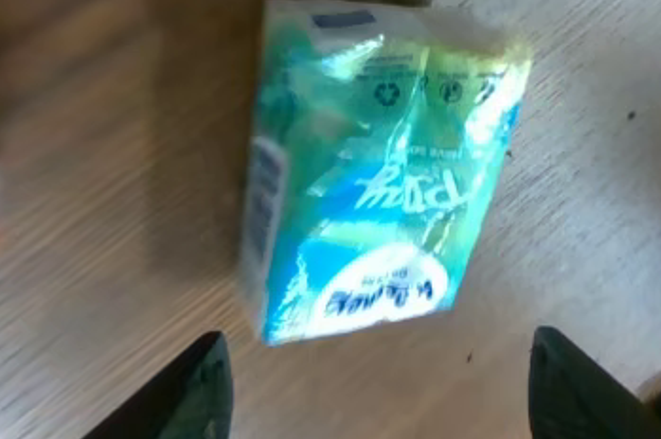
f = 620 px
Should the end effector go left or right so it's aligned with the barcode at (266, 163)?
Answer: Left!
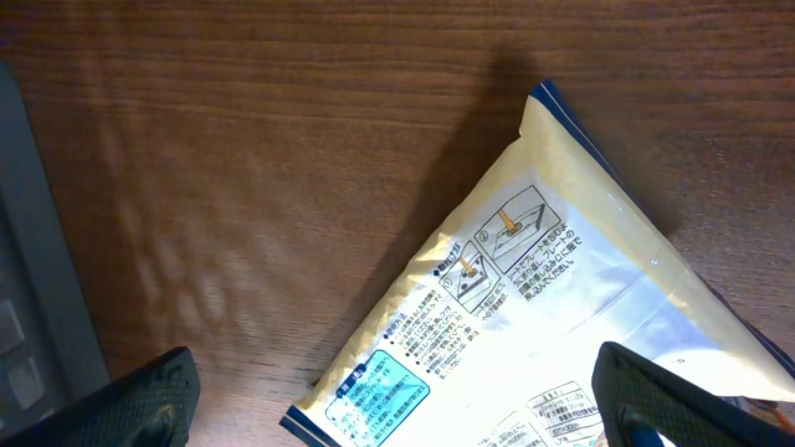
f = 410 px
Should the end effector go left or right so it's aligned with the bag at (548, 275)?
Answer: Right!
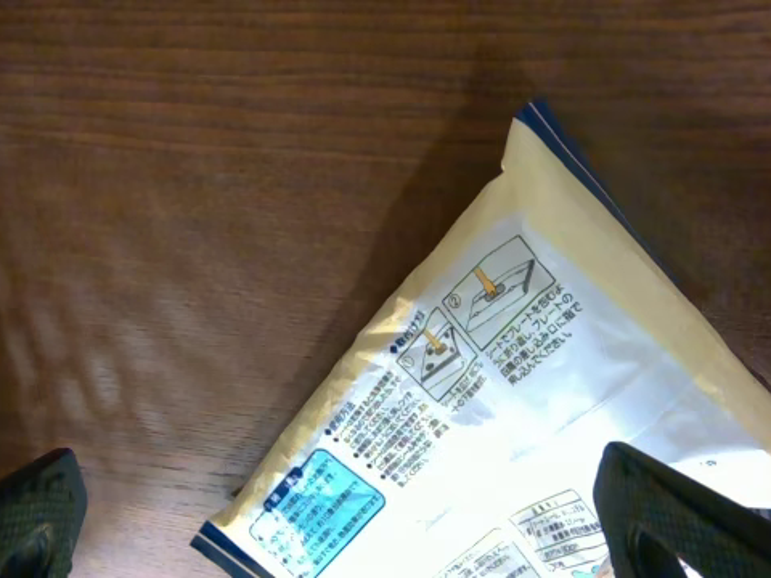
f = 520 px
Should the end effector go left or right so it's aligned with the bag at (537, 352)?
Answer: Right!
